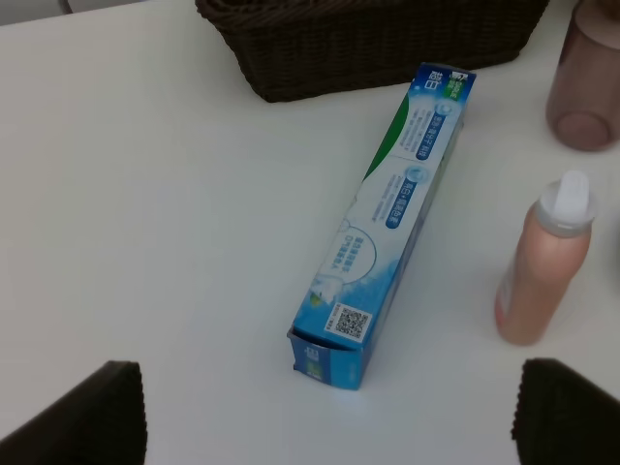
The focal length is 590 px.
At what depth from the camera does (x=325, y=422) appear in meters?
0.342

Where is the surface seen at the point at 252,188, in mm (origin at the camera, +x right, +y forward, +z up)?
(-49, 446, 37)

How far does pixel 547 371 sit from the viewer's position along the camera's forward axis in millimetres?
110

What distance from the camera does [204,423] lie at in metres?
0.345

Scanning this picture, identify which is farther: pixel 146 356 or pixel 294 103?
pixel 294 103

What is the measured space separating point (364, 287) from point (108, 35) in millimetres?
390

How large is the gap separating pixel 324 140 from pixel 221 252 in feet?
0.419

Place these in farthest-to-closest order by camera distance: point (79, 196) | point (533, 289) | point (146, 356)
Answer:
point (79, 196)
point (146, 356)
point (533, 289)

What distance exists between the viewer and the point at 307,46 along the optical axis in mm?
447

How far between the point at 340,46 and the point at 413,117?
9.6 cm

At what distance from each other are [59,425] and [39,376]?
309 millimetres

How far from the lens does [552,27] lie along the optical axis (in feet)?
1.763

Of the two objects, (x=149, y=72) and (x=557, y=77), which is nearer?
(x=557, y=77)

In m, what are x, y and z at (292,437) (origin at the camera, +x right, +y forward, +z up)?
(-0.014, 0.339, -0.115)

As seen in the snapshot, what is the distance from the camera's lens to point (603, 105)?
1.353 ft

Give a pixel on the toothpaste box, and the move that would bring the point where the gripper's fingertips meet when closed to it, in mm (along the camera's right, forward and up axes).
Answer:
[387,232], offset (38, 223, 32)

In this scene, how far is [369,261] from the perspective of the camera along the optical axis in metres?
0.335

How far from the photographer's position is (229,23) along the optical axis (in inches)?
16.35
